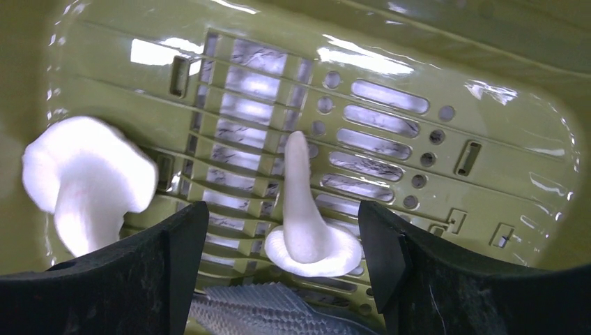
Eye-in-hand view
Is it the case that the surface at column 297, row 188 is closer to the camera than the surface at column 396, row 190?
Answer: Yes.
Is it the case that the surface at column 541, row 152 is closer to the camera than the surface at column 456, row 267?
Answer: No.
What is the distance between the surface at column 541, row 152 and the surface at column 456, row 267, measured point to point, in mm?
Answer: 186
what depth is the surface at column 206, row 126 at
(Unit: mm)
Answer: 195
